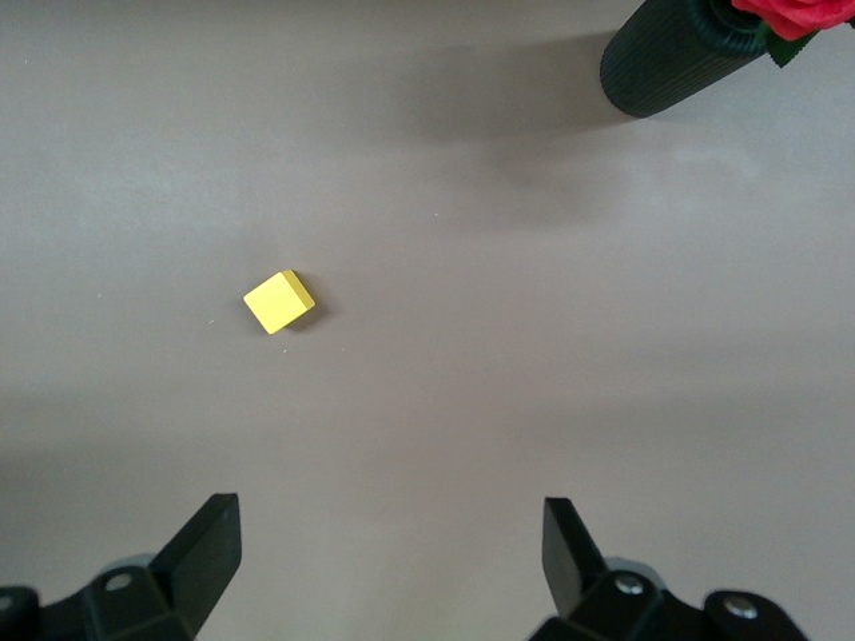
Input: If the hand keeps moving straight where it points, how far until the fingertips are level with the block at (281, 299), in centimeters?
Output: 38.4
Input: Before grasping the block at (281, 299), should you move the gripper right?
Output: Nope
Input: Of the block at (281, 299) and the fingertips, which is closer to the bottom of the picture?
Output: The fingertips
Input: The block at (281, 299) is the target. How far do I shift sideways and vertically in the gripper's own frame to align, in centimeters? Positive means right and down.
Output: [-14.2, -4.0]
